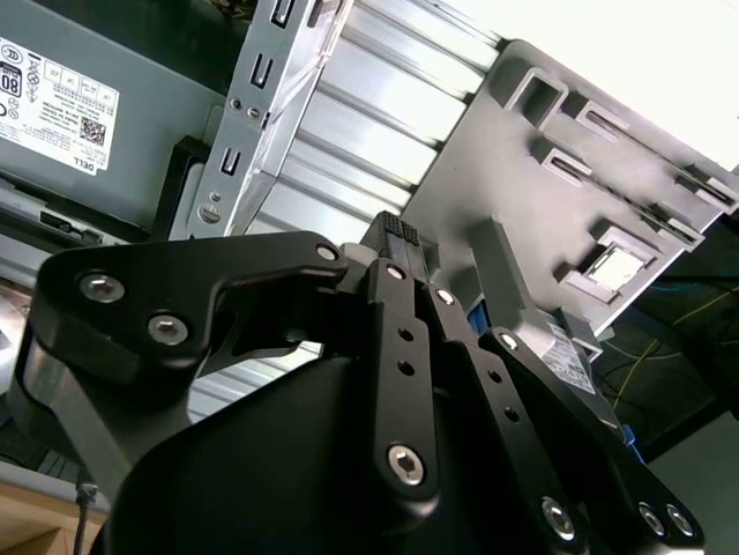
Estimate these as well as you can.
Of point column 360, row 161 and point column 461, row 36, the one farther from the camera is point column 360, row 161.
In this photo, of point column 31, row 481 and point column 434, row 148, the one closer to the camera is point column 434, row 148.
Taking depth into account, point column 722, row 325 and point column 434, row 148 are 157 cm apart.
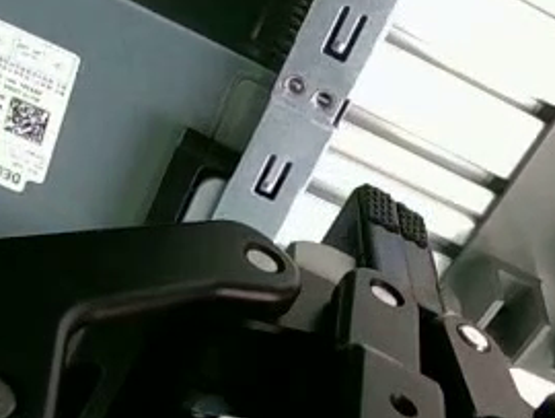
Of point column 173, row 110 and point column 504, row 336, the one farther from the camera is point column 504, row 336.
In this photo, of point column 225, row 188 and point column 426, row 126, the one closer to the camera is point column 225, row 188.
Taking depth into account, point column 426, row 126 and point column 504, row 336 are 11 cm apart.
